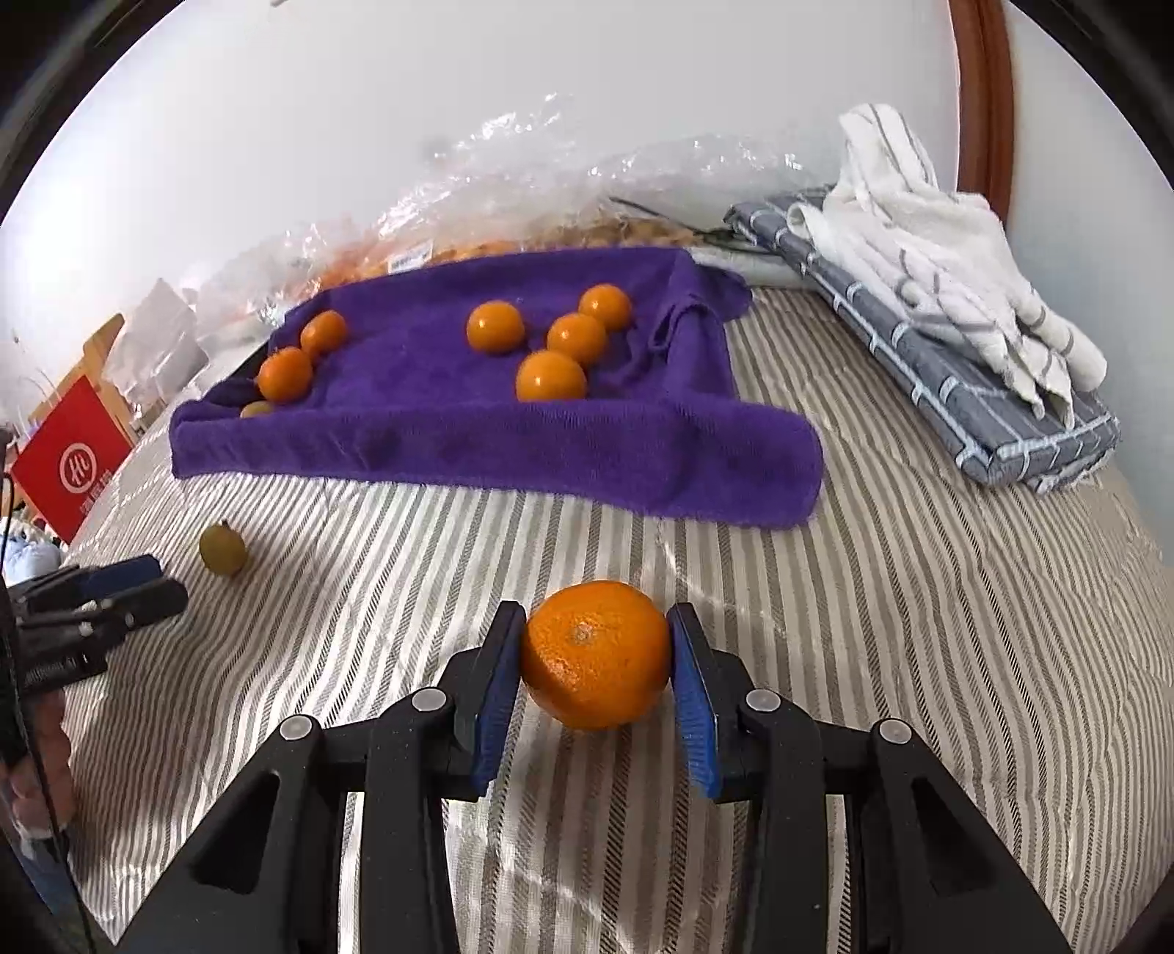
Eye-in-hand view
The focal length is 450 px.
Which half of the frame is the worse place to drop a tool that must not touch the dull yellow-green round fruit at <221, 548>, left or right?
Left.
With only leftward moves allowed in the camera's view, which of the dull yellow-green round fruit at <221, 548> or the large round orange mandarin at <596, 647> should be moved to close the gap between them?
The large round orange mandarin.
To reach the grey-and-white striped quilted bed cover at <947, 643> from the image centre, should the gripper move away from or towards the image's right edge?
Towards.
If this photo were rotated a quarter turn anticlockwise, which part would the grey-and-white striped quilted bed cover at <947, 643> end up in, bottom or top?
Top.
